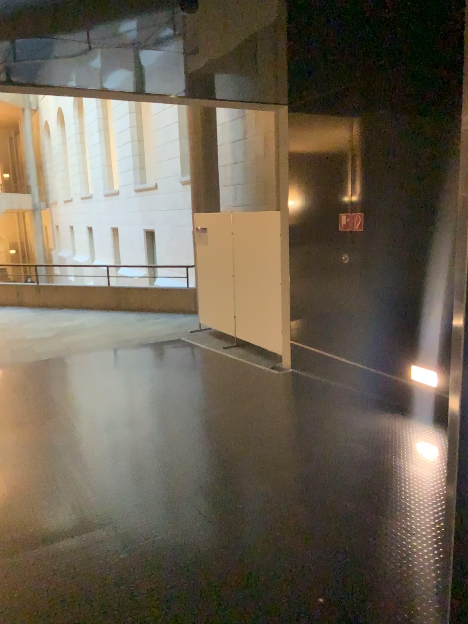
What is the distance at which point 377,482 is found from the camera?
9.92ft

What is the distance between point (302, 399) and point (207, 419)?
922 mm

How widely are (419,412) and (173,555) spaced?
2493 mm

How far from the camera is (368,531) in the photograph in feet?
8.46

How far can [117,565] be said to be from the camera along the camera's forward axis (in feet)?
7.99

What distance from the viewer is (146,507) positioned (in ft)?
9.77

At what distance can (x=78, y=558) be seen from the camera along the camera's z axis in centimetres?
252

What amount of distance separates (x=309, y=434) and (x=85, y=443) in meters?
1.68

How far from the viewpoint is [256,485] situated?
312 centimetres

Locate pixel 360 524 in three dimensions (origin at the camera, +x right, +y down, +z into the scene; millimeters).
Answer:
(650, 1115, 2646)

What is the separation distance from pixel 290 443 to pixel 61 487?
1.56 m

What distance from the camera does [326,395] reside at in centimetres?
477

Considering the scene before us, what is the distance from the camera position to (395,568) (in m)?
2.31

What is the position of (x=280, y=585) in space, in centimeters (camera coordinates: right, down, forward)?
(20, 120, 222)

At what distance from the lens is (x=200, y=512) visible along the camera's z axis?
2.88 metres

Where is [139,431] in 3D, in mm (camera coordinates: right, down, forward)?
(-739, 993, 4086)
